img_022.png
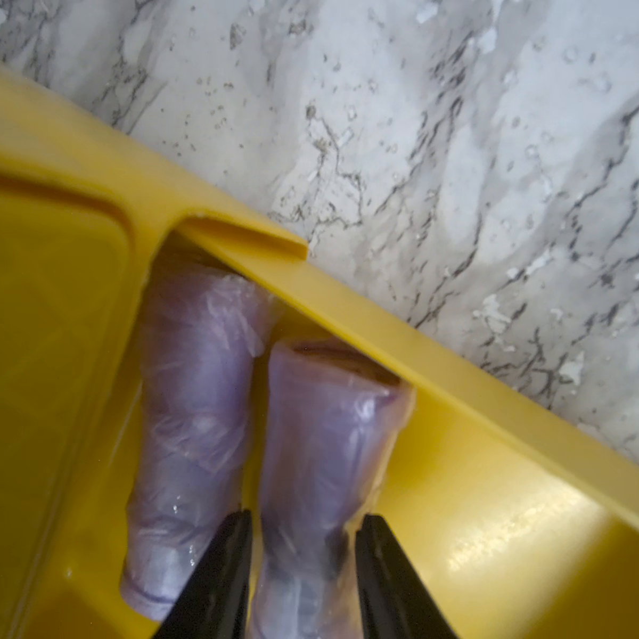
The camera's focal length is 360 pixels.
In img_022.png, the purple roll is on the left.
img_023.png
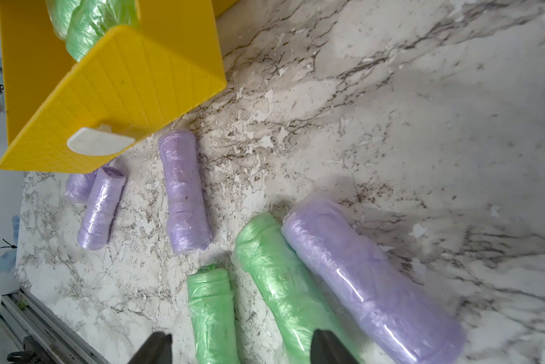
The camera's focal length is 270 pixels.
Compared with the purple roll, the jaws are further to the left in the image.
